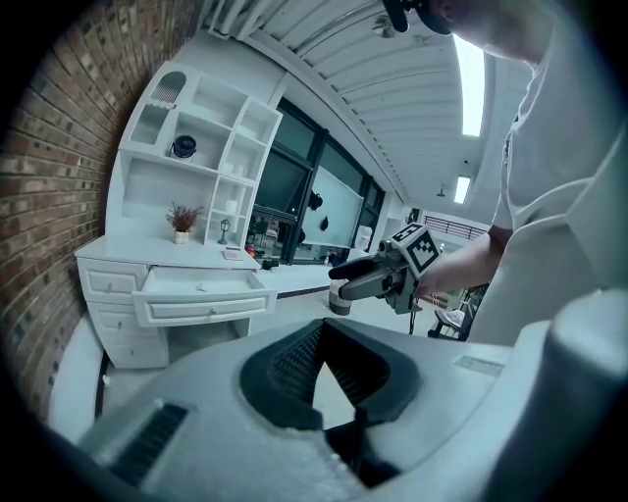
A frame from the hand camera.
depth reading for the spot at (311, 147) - 6.7 feet.
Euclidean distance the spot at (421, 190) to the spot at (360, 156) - 7.2 feet.
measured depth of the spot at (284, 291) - 6.4 feet.
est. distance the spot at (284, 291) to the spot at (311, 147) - 7.2 feet.
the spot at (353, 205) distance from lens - 10.1 feet.
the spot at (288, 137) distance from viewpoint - 5.7 feet.
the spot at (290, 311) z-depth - 5.7 feet.
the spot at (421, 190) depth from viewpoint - 11.1 feet.
